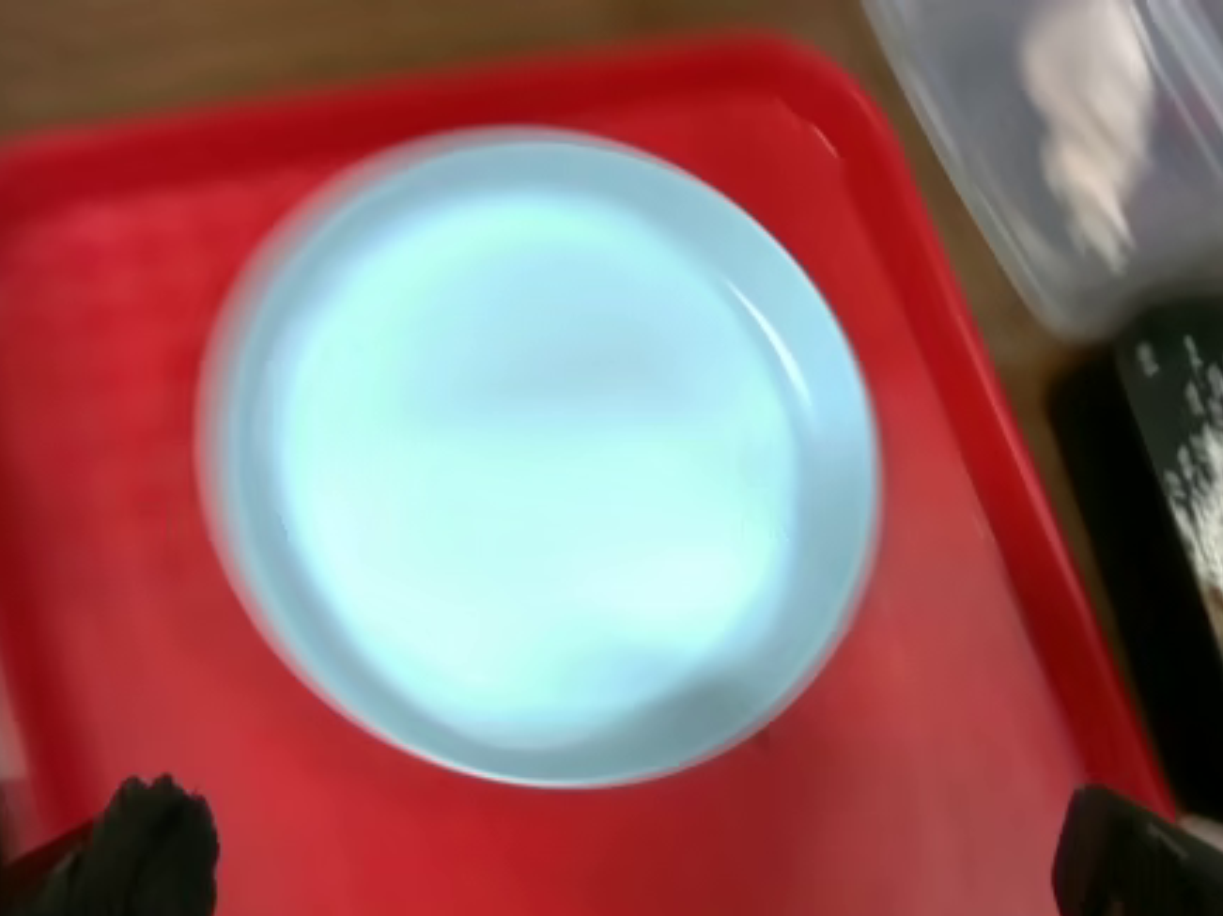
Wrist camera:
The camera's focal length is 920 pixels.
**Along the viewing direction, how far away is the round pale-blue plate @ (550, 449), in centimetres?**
27.0

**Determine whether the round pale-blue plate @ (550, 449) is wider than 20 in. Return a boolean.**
false

